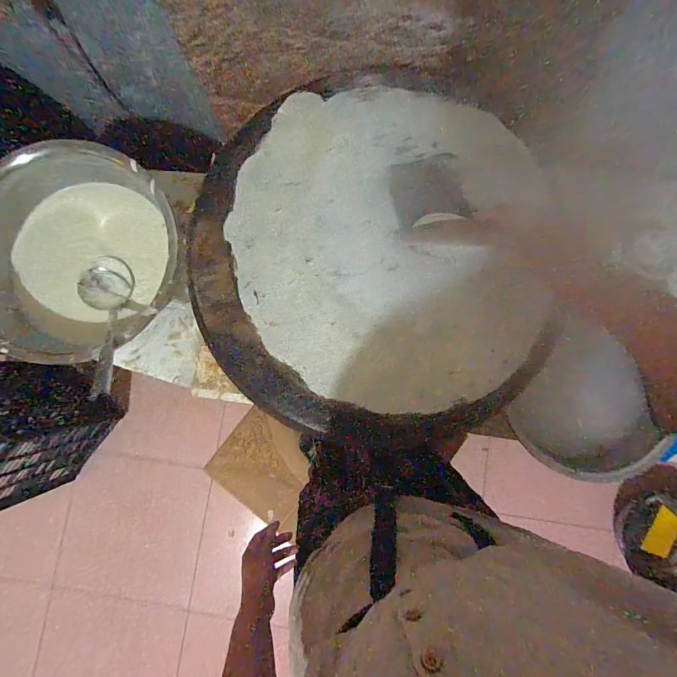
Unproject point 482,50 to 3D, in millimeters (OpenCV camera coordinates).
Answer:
(200, -401, 495)

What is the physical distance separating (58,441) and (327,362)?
86.5 centimetres

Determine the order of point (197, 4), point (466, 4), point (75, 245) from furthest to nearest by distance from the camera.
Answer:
point (75, 245)
point (197, 4)
point (466, 4)

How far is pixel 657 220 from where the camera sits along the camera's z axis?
0.405 metres

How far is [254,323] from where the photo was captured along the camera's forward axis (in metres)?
0.478

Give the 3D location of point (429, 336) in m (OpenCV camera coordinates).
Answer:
(0.124, -0.003, 0.484)

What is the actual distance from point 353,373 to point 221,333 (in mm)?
186

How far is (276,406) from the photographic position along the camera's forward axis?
0.477 m

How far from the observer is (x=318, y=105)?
50.2 cm

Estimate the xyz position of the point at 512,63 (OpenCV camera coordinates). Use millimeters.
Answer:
(235, -371, 480)

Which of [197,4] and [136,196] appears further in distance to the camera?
[136,196]

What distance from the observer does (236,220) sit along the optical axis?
48.9cm

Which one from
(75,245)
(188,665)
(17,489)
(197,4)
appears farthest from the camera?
(188,665)

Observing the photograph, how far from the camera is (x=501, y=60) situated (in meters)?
0.487

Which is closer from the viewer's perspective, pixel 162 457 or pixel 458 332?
pixel 458 332

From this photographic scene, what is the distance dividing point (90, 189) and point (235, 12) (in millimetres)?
406

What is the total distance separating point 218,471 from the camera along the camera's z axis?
1.195 metres

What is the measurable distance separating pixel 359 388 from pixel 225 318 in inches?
7.96

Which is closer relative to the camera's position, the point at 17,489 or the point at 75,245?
the point at 75,245

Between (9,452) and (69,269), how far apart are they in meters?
0.472

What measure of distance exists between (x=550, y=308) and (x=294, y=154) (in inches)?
15.83

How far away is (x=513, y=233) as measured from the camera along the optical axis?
0.469 meters

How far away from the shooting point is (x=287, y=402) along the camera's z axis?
474 mm
